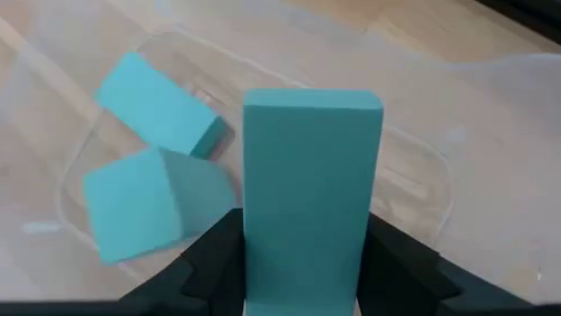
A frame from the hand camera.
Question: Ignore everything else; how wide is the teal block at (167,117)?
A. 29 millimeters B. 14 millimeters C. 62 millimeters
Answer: A.

